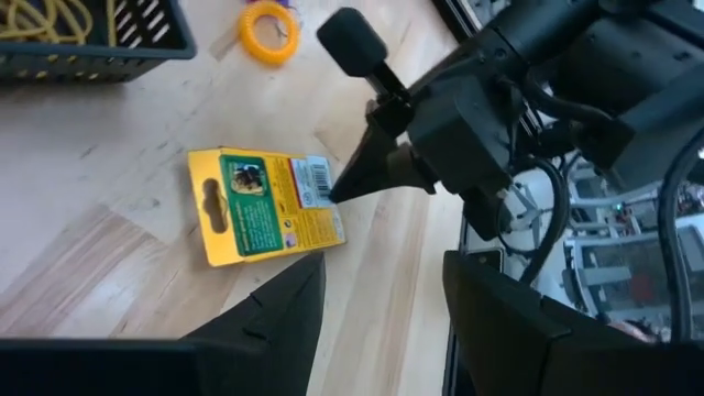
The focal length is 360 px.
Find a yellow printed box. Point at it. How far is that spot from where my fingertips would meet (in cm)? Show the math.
Where the fingertips would meet: pixel (388, 263), depth ≈ 11.0 cm
Yellow printed box: pixel (267, 210), depth ≈ 23.4 cm
Ahead = object depth - fingertip depth = 23.4 - 11.0 = 12.4 cm
Right of the fingertips ≈ -6.7 cm
Down from the fingertips ≈ -1.3 cm
Total distance = sqrt(ahead^2 + right^2 + down^2) = sqrt(12.4^2 + (-6.7)^2 + (-1.3)^2) = 14.2 cm
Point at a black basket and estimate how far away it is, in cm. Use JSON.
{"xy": [155, 39], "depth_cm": 18.4}
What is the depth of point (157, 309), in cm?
18.3
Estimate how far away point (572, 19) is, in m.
0.201
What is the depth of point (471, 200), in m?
0.251
